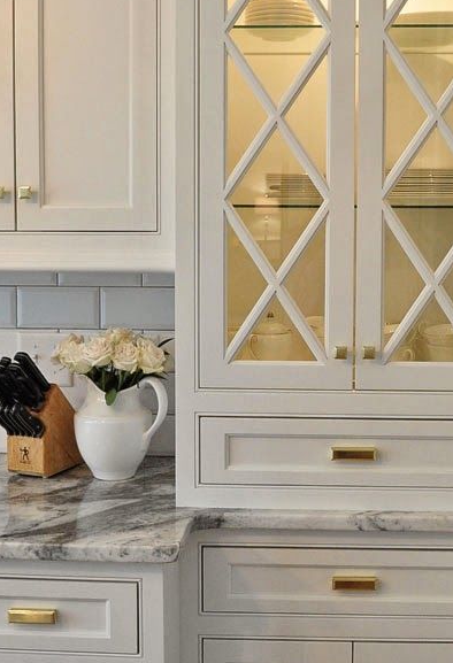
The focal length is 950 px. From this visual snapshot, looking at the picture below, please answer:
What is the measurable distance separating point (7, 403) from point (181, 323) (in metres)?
0.53

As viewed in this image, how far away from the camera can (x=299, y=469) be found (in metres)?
1.98

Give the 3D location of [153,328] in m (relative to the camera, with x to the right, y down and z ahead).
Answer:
(-0.18, -0.01, 2.41)

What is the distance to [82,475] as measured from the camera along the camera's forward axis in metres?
2.25

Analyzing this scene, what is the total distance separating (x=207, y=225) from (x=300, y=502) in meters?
0.60

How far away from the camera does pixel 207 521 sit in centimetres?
196

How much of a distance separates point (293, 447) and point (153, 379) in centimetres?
37

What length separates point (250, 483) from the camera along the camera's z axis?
6.54 feet

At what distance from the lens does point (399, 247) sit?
6.30ft

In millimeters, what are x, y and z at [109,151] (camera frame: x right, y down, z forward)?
(-256, -396, 2062)

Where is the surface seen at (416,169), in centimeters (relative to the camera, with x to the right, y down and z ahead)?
(38, -33, 190)

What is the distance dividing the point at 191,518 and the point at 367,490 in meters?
0.37

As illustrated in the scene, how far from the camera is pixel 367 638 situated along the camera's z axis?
6.53 ft

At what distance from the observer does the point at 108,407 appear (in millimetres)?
2131

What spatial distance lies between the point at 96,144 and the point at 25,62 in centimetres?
24

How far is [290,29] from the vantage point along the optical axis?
188cm

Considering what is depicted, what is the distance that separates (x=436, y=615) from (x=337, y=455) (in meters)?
0.38

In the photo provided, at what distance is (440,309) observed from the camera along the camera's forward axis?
1.92 metres
